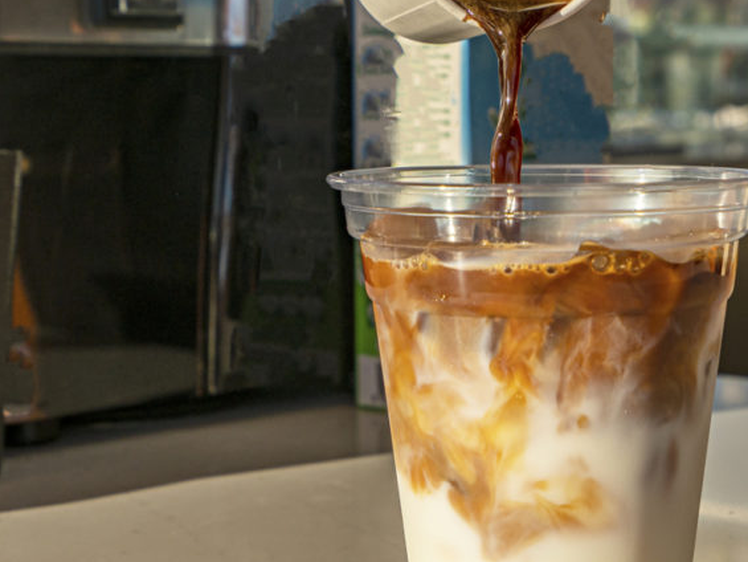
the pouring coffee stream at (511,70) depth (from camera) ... 0.552 m
